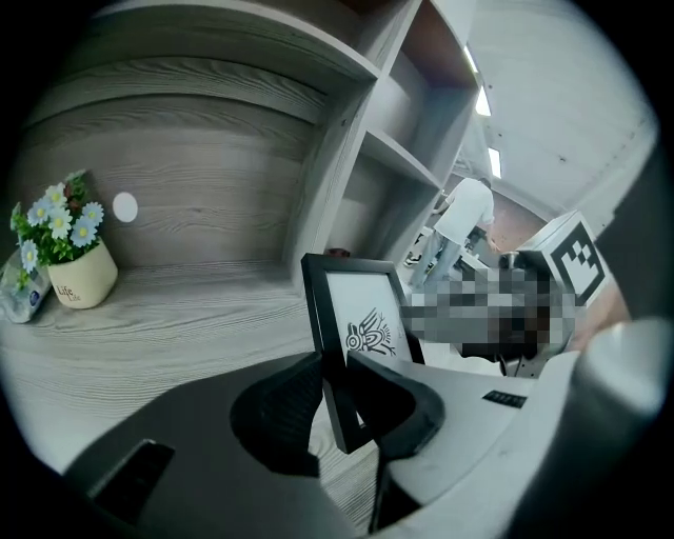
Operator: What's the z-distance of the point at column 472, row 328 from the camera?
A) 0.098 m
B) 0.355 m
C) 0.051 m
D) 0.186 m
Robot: A
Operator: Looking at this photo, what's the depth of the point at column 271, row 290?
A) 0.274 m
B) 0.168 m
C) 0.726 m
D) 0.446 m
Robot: A
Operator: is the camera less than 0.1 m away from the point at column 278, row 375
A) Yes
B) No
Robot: A
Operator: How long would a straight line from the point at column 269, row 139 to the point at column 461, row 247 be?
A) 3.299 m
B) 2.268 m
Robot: B
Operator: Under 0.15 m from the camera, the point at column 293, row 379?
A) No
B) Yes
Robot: B
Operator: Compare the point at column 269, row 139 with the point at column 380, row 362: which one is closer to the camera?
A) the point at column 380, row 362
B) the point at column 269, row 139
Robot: A
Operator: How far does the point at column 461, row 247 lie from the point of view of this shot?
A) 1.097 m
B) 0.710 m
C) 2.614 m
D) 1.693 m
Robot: D
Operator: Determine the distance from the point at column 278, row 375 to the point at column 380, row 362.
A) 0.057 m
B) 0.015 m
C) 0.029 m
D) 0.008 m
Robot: A
